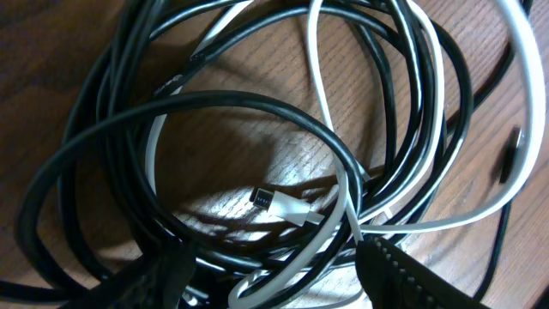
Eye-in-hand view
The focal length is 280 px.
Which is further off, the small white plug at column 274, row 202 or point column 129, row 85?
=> The small white plug at column 274, row 202 is further away.
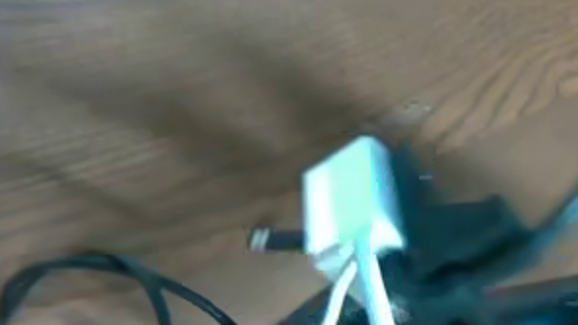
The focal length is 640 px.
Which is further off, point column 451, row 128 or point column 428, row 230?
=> Point column 451, row 128 is further away.
